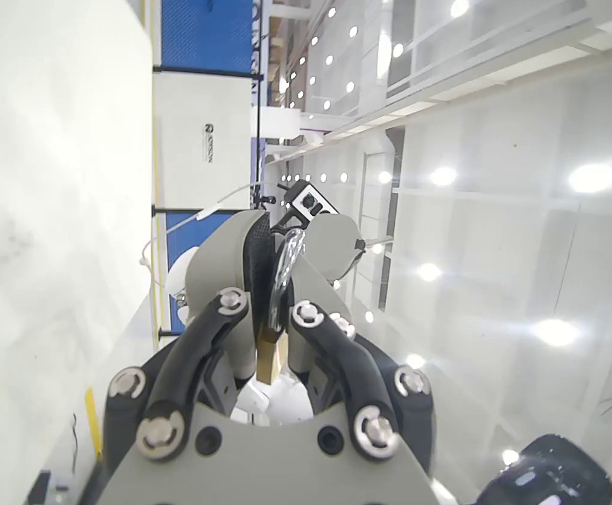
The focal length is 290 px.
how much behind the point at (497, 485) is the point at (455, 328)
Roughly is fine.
about 16 feet
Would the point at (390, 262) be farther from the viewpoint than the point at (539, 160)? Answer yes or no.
yes
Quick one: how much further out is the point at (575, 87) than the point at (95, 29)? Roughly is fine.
about 11 feet
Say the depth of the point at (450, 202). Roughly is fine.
about 17 feet
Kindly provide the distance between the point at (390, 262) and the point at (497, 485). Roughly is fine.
about 19 feet
